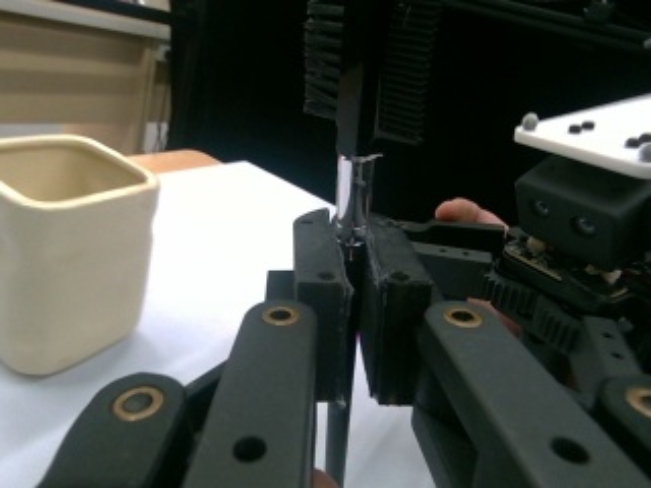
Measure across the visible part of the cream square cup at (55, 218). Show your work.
Actual span ≈ 13.4 cm
Edge pixels: (50, 135), (64, 368)
Span in the image = √((64 − 50)² + (368 − 135)²) = 233 px
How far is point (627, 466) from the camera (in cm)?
4.7
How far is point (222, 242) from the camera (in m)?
0.430
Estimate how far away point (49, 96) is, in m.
1.554
